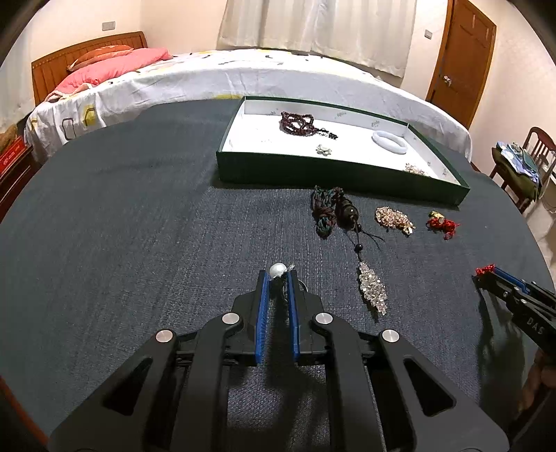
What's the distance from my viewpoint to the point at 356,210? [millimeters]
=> 179 mm.
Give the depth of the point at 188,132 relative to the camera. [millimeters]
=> 279 mm.
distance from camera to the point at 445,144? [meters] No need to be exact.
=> 0.52 m.
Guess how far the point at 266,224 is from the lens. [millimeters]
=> 174 mm.
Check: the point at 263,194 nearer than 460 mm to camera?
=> Yes.
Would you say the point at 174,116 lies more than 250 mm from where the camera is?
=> Yes.
